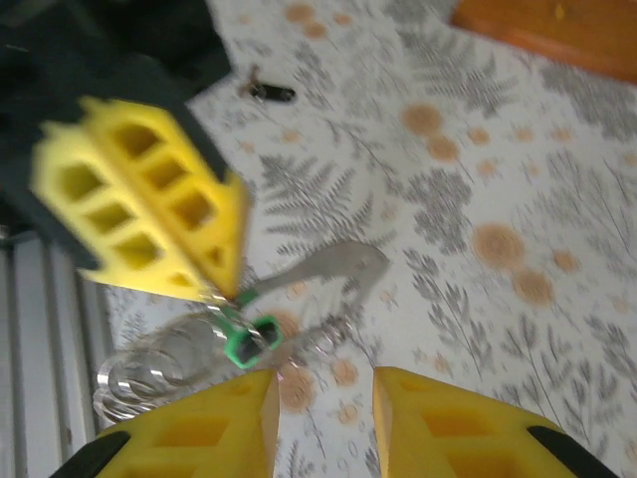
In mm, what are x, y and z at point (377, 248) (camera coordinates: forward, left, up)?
(321, -46, -8)

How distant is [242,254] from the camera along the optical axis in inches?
4.77

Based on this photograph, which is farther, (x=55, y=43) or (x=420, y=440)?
(x=55, y=43)

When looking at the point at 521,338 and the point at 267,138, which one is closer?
the point at 521,338

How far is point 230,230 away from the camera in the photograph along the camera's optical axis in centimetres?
11.4

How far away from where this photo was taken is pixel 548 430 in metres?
0.062

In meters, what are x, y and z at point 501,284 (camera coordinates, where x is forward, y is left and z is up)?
(0.304, -0.141, -0.036)

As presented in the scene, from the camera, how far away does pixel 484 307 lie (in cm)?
29.6

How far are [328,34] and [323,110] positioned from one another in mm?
120

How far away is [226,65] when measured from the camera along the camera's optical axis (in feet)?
0.493

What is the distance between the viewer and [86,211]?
10.3cm

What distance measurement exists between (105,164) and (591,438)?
318 mm

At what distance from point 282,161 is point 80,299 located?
0.208 meters

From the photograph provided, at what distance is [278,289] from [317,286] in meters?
0.031

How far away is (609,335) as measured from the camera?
0.283 meters

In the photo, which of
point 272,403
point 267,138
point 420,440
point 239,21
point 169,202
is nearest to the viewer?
point 420,440

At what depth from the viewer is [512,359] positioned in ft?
0.910

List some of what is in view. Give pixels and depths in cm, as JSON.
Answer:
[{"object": "flat silver key", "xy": [328, 267], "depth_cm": 31.5}]
